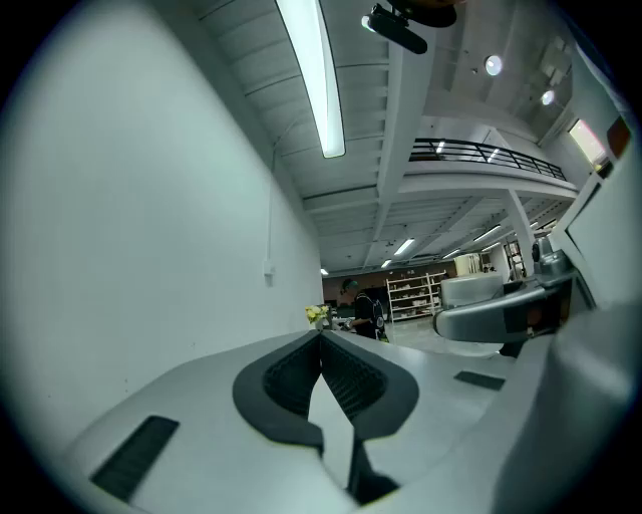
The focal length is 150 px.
(1) Distance from camera: which is greater, the point at column 346, row 186 or the point at column 319, row 161?
Solution: the point at column 346, row 186
(2) Which one is deeper in the image, the point at column 325, row 215 or the point at column 285, row 200?
Solution: the point at column 325, row 215
(3) Of the point at column 308, row 225 and the point at column 302, row 119, which has the smaller depth?
Solution: the point at column 302, row 119
